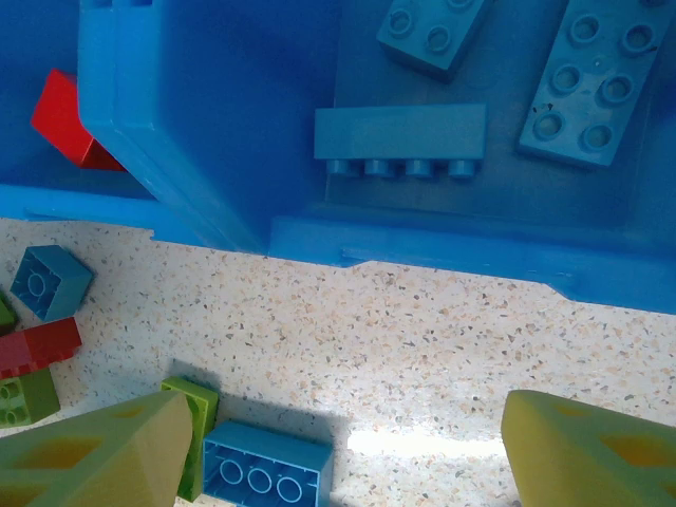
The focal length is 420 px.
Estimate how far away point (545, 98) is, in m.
0.148
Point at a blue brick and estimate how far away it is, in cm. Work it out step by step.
Location: (608, 39)
Edges: (549, 57), (640, 92)
Apparent span = sqrt((640 - 549)^2 + (92 - 57)^2) = 97 px
Real span ≈ 3.2 cm
Depth = focal length * real span / apparent span = 420 * 3.2 / 97 = 13.9 cm
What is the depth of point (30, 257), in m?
0.235
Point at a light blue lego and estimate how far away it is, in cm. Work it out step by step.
Location: (50, 284)
Edges: (36, 314), (65, 250)
Apparent span = sqrt((65 - 36)^2 + (314 - 250)^2) = 70 px
Real span ≈ 3.9 cm
Depth = focal length * real span / apparent span = 420 * 3.9 / 70 = 23.4 cm
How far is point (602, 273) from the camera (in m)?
0.119
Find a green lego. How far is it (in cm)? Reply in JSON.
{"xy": [203, 400], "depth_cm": 22.1}
